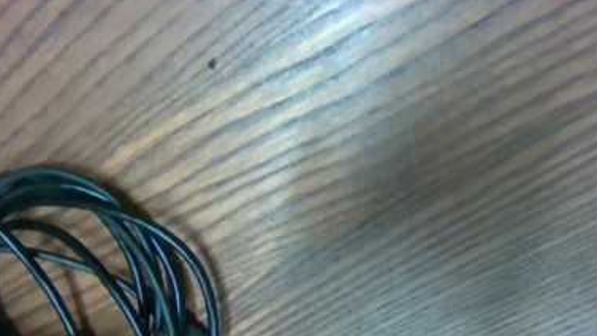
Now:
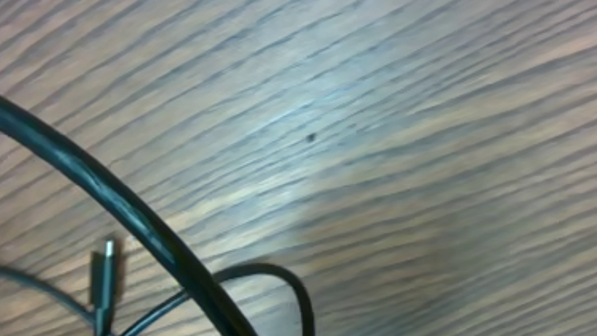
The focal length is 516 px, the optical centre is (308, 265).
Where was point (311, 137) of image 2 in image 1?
[212, 63]
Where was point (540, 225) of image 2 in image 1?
[470, 127]
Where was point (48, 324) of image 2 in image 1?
[11, 283]
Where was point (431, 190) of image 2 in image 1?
[345, 104]
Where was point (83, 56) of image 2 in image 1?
out of view
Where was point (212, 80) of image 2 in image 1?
[102, 17]
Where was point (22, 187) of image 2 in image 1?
out of view
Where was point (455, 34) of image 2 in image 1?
out of view
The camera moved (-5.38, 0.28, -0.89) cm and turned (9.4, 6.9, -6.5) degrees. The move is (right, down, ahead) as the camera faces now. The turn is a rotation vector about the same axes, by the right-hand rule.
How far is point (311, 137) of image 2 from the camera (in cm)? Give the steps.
In image 1: (212, 63)
Lens distortion: small
Without the rotation = (212, 63) rotated by (-9.4, -6.9, 6.5) degrees = (171, 139)
Shift in x = 171 - 311 = -140 px
Pixels from centre = 171 - 308 = -137 px
Depth = (focal length * move right - pixels from centre * move ahead) / shift = (516 * (-5.38) - (-137) * (-0.89)) / (-140) = (-2776.08 - 121.93) / (-140) = -2898.01 / (-140) = 20.7 cm
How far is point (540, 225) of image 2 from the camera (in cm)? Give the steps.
In image 1: (470, 127)
Lens distortion: small
Without the rotation = (470, 127) rotated by (-9.4, -6.9, 6.5) degrees = (410, 232)
Shift in x = 410 - 540 = -130 px
Pixels from centre = 410 - 308 = 102 px
Depth = (focal length * move right - pixels from centre * move ahead) / shift = (516 * (-5.38) - 102 * (-0.89)) / (-130) = (-2776.08 - (-90.78)) / (-130) = -2685.3 / (-130) = 20.7 cm
